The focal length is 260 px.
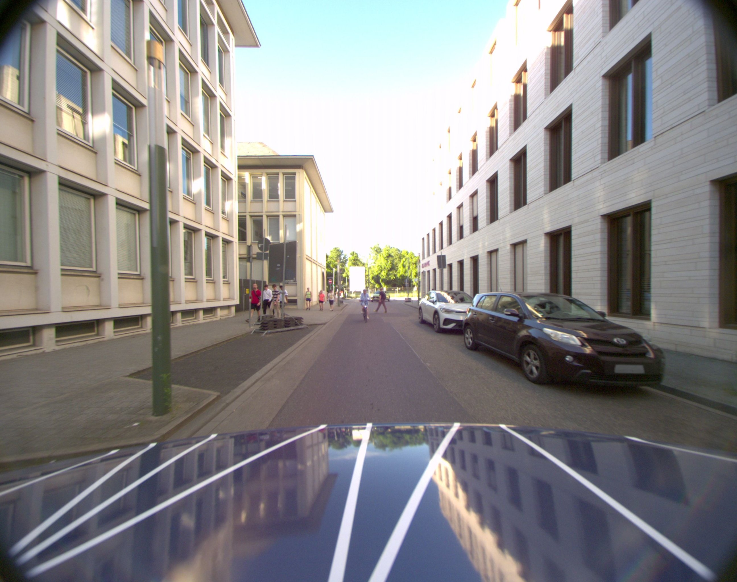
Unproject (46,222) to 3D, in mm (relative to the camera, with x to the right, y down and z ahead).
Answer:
(-6849, -1502, 5485)

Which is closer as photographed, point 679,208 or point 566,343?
point 566,343

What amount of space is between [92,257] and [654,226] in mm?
14013

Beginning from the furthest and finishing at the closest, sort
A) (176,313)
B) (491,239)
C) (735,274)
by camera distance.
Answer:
(491,239) → (176,313) → (735,274)

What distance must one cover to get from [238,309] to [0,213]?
34.9 feet

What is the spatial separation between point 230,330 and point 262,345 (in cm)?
302

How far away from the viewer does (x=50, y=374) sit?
189 inches

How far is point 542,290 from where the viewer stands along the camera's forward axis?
33.7 feet

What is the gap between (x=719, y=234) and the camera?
521 cm

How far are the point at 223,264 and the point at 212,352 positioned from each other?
741cm

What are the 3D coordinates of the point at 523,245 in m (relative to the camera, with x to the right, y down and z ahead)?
(6.98, -2.19, 11.77)

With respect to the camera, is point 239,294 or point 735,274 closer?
point 735,274

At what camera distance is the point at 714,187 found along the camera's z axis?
519 centimetres

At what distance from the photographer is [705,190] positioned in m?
5.31

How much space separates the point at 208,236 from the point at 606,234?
14.5 meters

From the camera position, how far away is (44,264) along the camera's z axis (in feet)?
18.0

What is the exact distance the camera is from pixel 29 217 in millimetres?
5390

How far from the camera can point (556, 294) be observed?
391 inches

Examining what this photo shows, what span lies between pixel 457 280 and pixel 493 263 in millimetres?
5164

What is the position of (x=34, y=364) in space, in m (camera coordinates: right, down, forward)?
(-6.87, 1.44, 5.31)

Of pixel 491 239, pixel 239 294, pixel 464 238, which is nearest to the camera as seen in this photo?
pixel 491 239

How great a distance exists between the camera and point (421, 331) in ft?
34.2

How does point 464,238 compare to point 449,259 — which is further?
point 449,259
